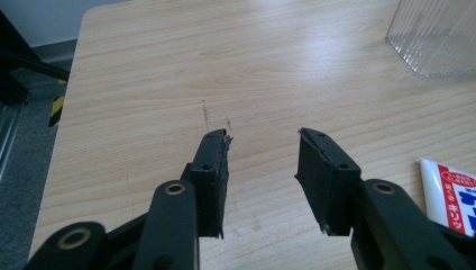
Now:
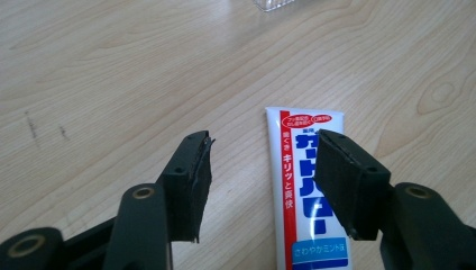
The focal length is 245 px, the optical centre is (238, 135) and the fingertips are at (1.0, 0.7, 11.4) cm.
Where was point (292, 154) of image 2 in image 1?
[458, 206]
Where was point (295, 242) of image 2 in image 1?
out of view
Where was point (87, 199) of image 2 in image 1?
[239, 182]
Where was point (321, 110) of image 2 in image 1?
out of view
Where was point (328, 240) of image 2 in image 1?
out of view
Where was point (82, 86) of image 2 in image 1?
[249, 93]
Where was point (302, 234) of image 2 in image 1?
out of view
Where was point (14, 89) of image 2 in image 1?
[197, 82]
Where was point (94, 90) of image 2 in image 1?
[258, 99]
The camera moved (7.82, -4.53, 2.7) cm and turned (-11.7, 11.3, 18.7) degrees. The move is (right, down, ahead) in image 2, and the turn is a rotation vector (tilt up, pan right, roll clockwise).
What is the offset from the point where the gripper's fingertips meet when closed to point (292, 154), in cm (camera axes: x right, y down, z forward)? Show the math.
Match in image 1: (458, 206)
Lens distortion: small
Corrected for the turn = (458, 206) rotated by (11.7, -11.3, -18.7) degrees = (384, 93)
Disparity in x = 384 - 292 = 92 px
Pixels from centre = 384 - 238 = 146 px
Depth = (focal length · move right - pixels from centre · move ahead) / disparity = (245 · 7.82 - 146 · 2.7) / 92 = (1915.9 - 394.2) / 92 = 1521.7 / 92 = 16.5 cm
Right of the camera = (x - centre x) · depth / focal length = (292 - 238) · 16.5 / 245 = 3.6 cm
Down from the camera = (y - centre y) · depth / focal length = (154 - 135) · 16.5 / 245 = 1.3 cm
From the fingertips = (right, down, depth) - fingertips = (3.6, 1.3, 16.5) - (1.0, 0.7, 11.4) = (2.6, 0.6, 5.1) cm
If I closed now, would that point be between the fingertips? no
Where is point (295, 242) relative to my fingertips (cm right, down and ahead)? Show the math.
Match in image 1: out of view, so can't triangulate
Estimated depth ≈ 13.4 cm
Right of the camera = (x - centre x) · depth / focal length = (295 - 238) · 13.4 / 245 = 3.1 cm
Down from the camera = (y - centre y) · depth / focal length = (242 - 135) · 13.4 / 245 = 5.9 cm
From the fingertips = (right, down, depth) - fingertips = (3.1, 5.9, 13.4) - (1.0, 0.7, 11.4) = (2.1, 5.2, 2.0) cm
If I closed now, would that point be between the fingertips? no
